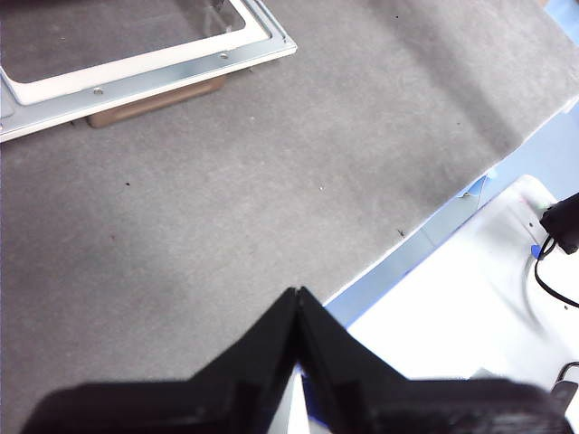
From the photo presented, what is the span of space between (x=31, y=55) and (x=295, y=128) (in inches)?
9.94

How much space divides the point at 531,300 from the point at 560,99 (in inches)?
14.85

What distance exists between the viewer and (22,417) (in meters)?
0.265

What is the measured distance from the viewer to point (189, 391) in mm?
56

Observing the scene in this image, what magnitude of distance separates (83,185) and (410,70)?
42.5cm

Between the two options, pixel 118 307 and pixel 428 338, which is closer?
pixel 118 307

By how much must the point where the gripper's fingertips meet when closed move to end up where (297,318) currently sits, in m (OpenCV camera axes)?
(-0.001, -0.002, -0.013)

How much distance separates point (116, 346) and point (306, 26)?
41.8 centimetres

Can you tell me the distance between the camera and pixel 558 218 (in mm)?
492

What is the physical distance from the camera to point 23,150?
334 mm

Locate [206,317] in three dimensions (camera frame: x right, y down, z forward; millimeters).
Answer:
(-72, 81, 332)

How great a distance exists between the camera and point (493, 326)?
1.413 feet

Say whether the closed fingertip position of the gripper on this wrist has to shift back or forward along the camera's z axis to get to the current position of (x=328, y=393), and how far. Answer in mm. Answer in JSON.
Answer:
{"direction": "back", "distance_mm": 47}

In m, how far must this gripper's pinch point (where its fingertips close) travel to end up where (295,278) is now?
0.251

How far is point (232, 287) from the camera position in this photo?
349 mm

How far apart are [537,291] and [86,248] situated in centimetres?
46.7

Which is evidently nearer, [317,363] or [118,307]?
[317,363]

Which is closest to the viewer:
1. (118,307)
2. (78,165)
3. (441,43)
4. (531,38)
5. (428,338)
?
(118,307)

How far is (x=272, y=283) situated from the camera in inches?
14.31

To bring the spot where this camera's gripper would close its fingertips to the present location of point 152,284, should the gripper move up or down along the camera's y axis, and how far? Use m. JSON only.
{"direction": "down", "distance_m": 0.024}

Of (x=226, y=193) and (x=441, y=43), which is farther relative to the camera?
(x=441, y=43)

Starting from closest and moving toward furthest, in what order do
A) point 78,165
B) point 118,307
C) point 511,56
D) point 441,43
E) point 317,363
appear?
point 317,363
point 118,307
point 78,165
point 441,43
point 511,56

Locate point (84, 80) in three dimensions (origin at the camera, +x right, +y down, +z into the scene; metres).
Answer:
(-0.169, -0.110, 0.331)

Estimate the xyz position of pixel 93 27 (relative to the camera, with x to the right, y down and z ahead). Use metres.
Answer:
(-0.198, -0.186, 0.402)

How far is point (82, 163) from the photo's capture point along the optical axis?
34.7cm

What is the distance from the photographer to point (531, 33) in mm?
711

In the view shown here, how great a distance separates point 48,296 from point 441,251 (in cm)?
36.9
